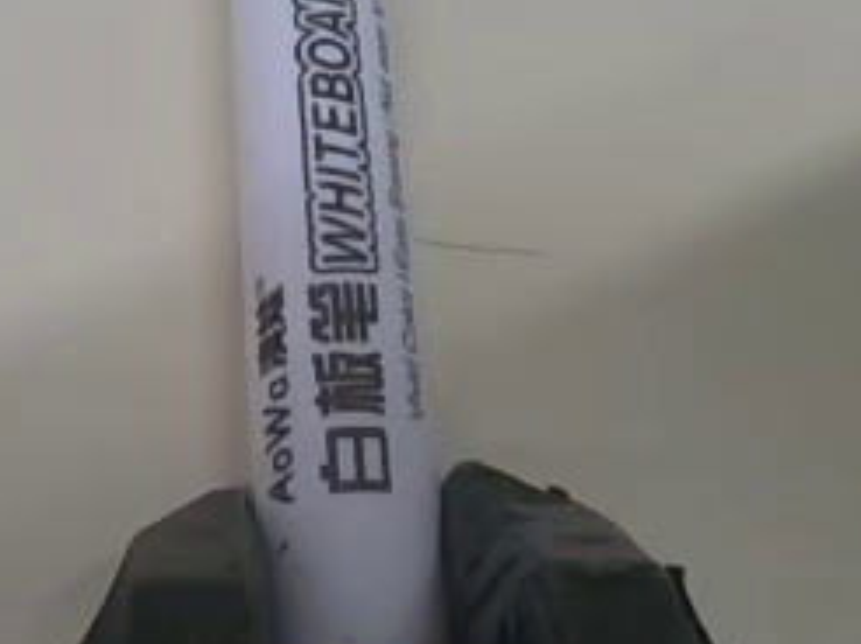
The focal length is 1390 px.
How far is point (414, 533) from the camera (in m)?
0.096
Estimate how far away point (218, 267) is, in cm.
11.6
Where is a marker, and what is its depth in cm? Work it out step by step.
Pixel: (341, 435)
Edge pixels: (257, 465), (432, 453)
Size in the image = sqrt((432 - 257)^2 + (465 - 453)^2) = 175 px
True size: about 1.3 cm
Distance = focal length * true size / size in the image = 1390 * 1.3 / 175 = 10.3 cm
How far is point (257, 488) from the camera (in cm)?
10.0
